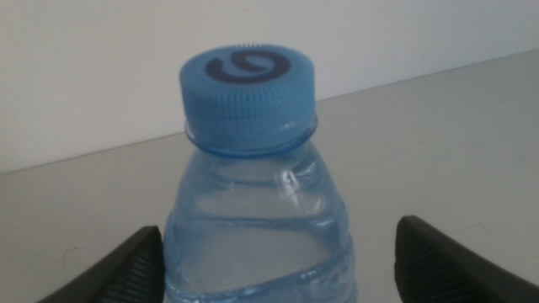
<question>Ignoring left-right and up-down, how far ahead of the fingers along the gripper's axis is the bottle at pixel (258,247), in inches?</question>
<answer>4.5</answer>
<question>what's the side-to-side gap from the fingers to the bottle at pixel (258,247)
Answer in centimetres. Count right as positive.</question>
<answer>-1.2</answer>
